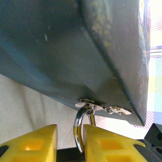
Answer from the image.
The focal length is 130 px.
> Guess how far the shackle @ x=79, y=133 is from the lens. Answer in a sentence.
The shackle @ x=79, y=133 appears at a camera distance of 8.8 centimeters.
> Nearer to camera: the surface at x=158, y=38, or the surface at x=128, y=111? Answer in a sentence.
Between the surface at x=158, y=38 and the surface at x=128, y=111, the one that comes first in depth is the surface at x=128, y=111.
> For the surface at x=151, y=138 and the surface at x=119, y=121, which is farther from the camera? Answer in a sentence.
Ranking the surface at x=151, y=138 and the surface at x=119, y=121 by depth, the farther comes out as the surface at x=119, y=121.
> Using depth, how far is the surface at x=119, y=121 from the shackle @ x=79, y=133? Answer in a sentence.
Between the surface at x=119, y=121 and the shackle @ x=79, y=133, the distance is 31.3 centimeters.
> farther from camera: the surface at x=154, y=31 or the surface at x=111, y=139? Answer in a sentence.
Of the surface at x=154, y=31 and the surface at x=111, y=139, the more distant from the viewpoint is the surface at x=154, y=31.
> What's the depth to the surface at x=49, y=137? Answer in a sentence.
The distance between the lens and the surface at x=49, y=137 is 6.9 centimeters.
